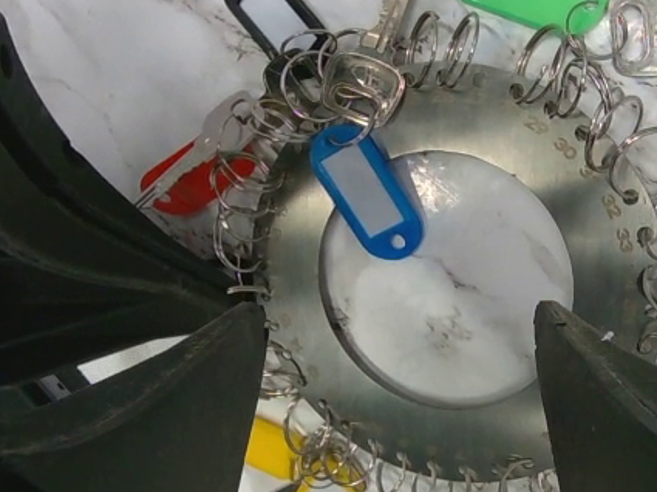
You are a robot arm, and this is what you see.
Operator: If this photo were rotated 180 degrees, which would then sit nearer the top edge, the yellow tag at x=268, y=454 or the blue tag at x=371, y=198?
Robot: the yellow tag
Operator: Suppose the image were accidentally flipped horizontally. Would the yellow tag at x=268, y=454 then show up to the left or right of the blue tag at x=371, y=198?
Robot: right
Operator: The arm nudges the blue tag at x=371, y=198 directly toward the yellow tag at x=268, y=454. In which image direction does the blue tag at x=371, y=198 move, right or left?
Robot: left
